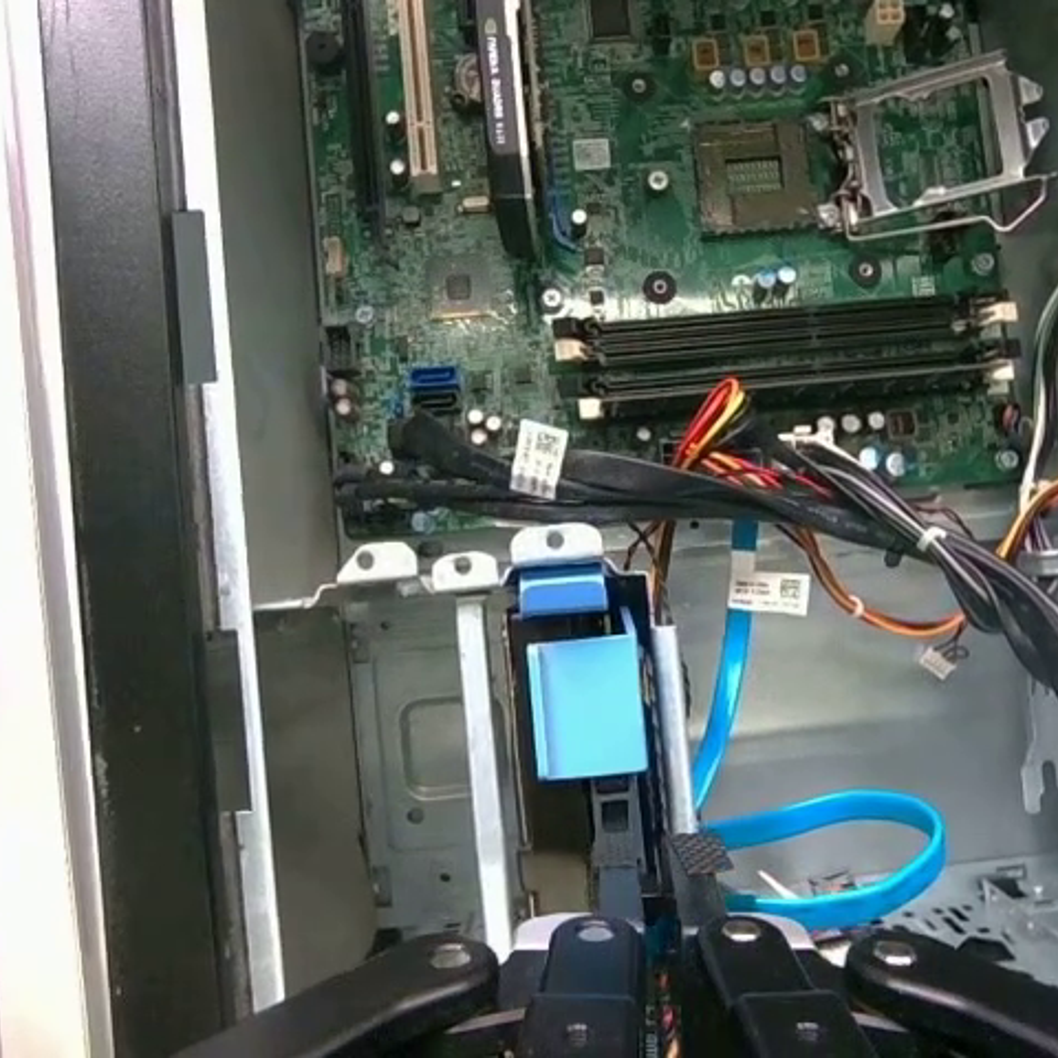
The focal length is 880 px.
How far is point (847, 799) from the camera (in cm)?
19.6
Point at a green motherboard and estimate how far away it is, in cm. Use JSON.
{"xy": [682, 265], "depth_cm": 31.2}
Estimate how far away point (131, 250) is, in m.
0.150
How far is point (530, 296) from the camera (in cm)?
30.9
